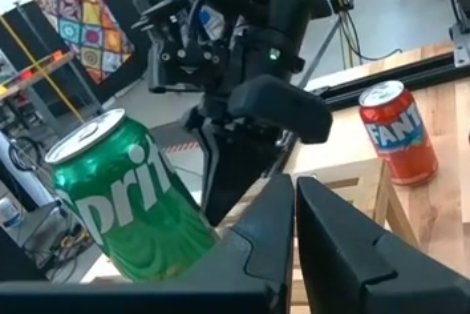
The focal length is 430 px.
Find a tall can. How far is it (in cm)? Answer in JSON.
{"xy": [391, 116], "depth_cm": 48.7}
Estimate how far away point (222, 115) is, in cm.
32.9
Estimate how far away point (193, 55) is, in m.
0.306
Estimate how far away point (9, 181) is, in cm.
322.9
